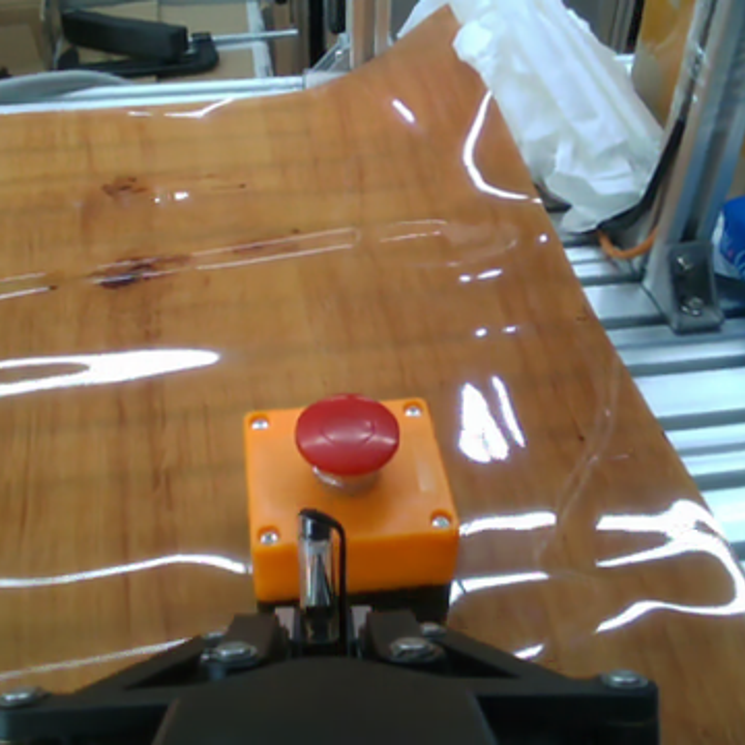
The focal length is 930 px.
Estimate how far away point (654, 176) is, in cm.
51.4
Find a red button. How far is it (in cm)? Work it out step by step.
Pixel: (344, 425)
Endpoints: (296, 435), (398, 435)
Apparent span = 398 - 296 = 102 px
True span ≈ 3.8 cm
Distance from the camera = focal length × true span / apparent span = 930 × 3.8 / 102 = 34.6 cm
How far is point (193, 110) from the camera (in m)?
0.717
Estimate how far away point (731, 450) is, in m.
0.464
